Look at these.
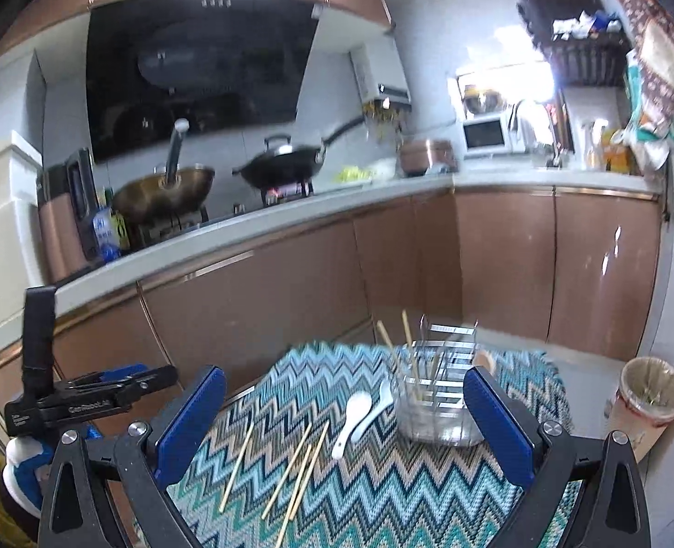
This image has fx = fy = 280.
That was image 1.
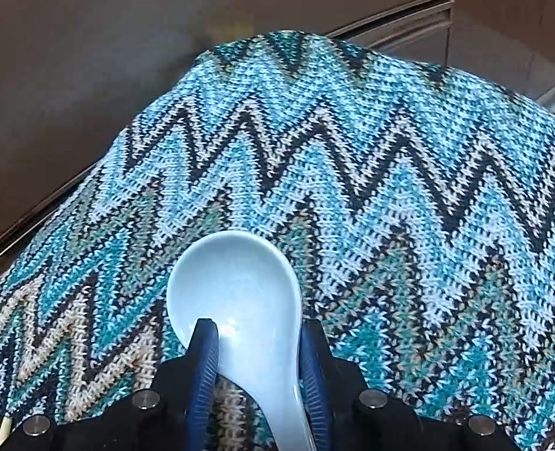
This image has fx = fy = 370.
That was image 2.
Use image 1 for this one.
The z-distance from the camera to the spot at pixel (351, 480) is 31.4 cm.
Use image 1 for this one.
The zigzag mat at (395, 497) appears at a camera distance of 27.3 cm.
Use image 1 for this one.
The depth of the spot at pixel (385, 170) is 138.0 cm.
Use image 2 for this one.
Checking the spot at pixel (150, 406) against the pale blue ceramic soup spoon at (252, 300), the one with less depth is the spot at pixel (150, 406).
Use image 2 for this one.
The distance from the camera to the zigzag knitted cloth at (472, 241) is 11.3 cm.
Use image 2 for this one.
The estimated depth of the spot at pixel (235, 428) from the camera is 9.1 cm.
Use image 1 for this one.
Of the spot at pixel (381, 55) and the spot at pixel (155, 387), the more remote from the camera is the spot at pixel (381, 55).
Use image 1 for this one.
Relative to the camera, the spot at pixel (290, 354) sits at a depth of 67.5 cm.
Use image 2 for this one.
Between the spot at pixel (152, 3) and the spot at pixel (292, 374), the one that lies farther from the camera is the spot at pixel (152, 3).
